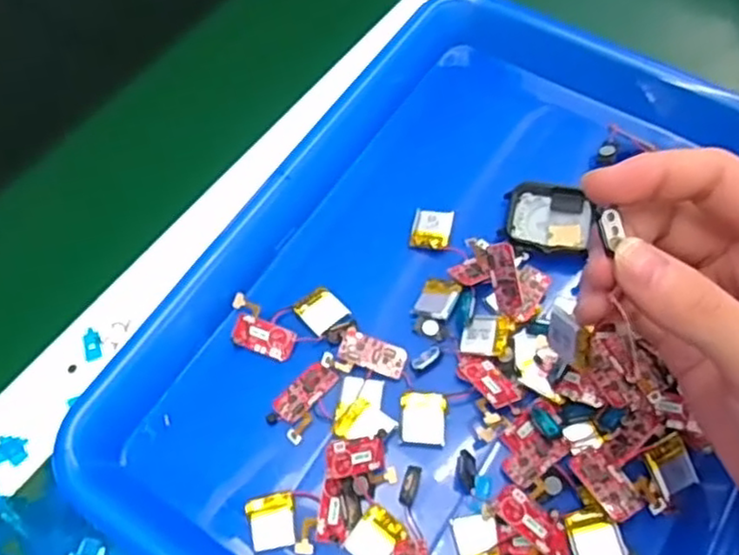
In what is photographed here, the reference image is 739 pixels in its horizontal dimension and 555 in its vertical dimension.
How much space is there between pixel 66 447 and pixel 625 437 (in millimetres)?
230

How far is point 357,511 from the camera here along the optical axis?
0.284m

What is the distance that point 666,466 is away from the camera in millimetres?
282

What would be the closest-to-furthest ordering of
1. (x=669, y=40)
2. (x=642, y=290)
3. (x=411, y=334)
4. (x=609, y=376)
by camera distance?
(x=642, y=290)
(x=609, y=376)
(x=411, y=334)
(x=669, y=40)

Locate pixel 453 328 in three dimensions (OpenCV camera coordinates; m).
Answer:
(0.039, 0.024, 0.324)

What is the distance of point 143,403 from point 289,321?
2.92 inches

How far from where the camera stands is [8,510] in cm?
30.1

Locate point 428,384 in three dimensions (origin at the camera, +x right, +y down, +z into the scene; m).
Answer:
(0.026, 0.048, 0.313)

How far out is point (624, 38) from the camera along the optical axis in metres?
0.449

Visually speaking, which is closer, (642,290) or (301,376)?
(642,290)

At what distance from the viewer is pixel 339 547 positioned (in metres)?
0.278

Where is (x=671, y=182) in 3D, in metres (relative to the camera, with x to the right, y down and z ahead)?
(0.096, -0.030, 0.222)

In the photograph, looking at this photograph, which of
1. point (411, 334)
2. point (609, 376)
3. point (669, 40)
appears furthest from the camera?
point (669, 40)

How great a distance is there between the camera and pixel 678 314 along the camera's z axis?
211 millimetres

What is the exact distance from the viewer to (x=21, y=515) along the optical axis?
0.983 ft

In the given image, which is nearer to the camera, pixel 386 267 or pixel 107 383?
pixel 107 383

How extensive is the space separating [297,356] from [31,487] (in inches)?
5.07

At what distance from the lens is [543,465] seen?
288 mm

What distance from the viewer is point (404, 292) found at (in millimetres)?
338

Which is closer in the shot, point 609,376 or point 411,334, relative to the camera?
point 609,376

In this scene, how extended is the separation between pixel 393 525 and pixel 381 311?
9.9cm

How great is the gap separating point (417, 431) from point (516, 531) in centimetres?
5.6

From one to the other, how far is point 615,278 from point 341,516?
0.146 meters
